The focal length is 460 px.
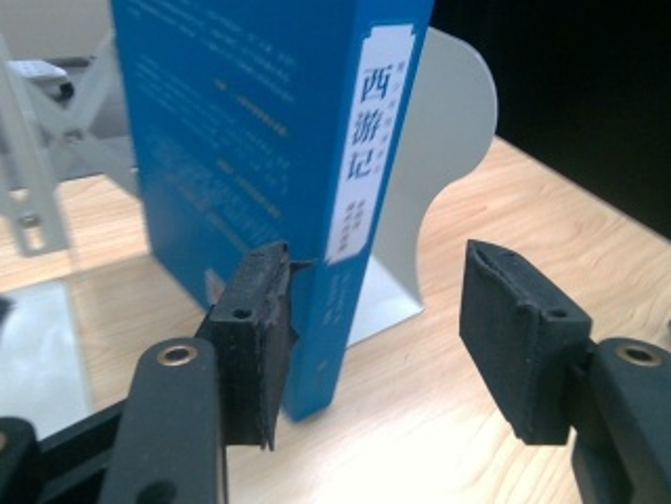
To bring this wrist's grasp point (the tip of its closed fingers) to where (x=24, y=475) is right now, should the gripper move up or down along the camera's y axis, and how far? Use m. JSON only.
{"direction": "down", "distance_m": 0.018}

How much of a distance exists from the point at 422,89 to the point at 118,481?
26.6cm

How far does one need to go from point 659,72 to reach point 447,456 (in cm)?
85.7

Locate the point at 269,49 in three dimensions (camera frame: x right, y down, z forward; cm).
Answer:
(-2.2, -6.7, 14.9)

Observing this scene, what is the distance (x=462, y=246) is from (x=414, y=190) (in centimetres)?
11.2

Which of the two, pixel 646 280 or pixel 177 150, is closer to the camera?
pixel 177 150

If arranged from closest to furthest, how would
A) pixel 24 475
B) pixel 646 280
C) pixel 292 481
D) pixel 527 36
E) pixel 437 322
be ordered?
1. pixel 24 475
2. pixel 292 481
3. pixel 437 322
4. pixel 646 280
5. pixel 527 36

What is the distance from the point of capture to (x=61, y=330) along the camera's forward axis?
270 millimetres

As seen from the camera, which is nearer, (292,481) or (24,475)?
(24,475)

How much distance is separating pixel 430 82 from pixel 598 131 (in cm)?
82.6

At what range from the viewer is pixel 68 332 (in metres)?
0.270

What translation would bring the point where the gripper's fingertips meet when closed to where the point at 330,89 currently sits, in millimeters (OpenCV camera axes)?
(-10, -55, 20)

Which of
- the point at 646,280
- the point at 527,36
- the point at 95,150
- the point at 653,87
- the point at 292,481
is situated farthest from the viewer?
the point at 527,36

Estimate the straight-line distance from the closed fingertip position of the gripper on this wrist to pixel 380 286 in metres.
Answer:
0.226

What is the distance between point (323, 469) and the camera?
23.5 cm

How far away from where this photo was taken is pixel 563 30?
1.015 m

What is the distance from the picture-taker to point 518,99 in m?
1.159

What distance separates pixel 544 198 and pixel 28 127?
1.460ft

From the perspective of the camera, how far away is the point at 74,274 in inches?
12.06

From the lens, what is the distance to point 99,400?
24.3 cm

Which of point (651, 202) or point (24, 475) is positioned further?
point (651, 202)

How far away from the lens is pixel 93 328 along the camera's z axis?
27.6 cm

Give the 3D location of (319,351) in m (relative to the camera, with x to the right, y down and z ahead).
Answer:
(-0.007, 0.047, 0.215)

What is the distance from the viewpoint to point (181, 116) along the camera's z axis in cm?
21.4

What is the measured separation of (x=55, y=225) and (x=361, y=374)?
0.680 feet

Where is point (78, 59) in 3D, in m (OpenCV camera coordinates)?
(-0.985, -0.736, 1.720)

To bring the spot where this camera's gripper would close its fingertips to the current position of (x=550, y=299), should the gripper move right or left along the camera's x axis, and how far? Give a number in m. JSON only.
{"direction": "right", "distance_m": 0.027}
